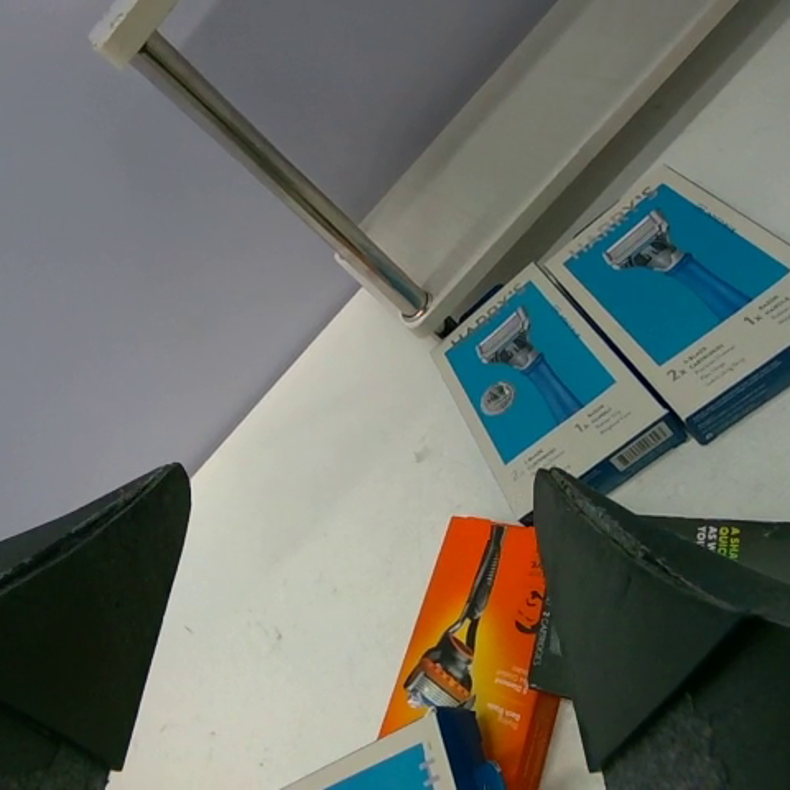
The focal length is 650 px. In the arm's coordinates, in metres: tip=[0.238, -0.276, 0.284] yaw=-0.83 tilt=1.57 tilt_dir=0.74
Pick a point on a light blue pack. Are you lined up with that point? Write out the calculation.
Light blue pack: pixel (715, 308)
Going straight down, the gripper lands at: (717, 718)
Error right in the picture ~ 0.075 m
Error up in the picture ~ 0.212 m
Picture right, in the arm's axes = (cos(yaw), sin(yaw)) = (cos(-0.83), sin(-0.83)) = (0.675, -0.738)
Picture up, in the arm's axes = (-sin(yaw), cos(yaw)) = (0.738, 0.675)
Move = error right * picture right + error up * picture up = 0.075 * (0.675, -0.738) + 0.212 * (0.738, 0.675) = (0.207, 0.088) m
Goal = tip + move = (0.238, -0.276) + (0.207, 0.088) = (0.445, -0.188) m
Length of the move = sqrt(0.207**2 + 0.088**2) = 0.225 m
Lined up (within 0.02 m)? 0.225 >= 0.02, so no
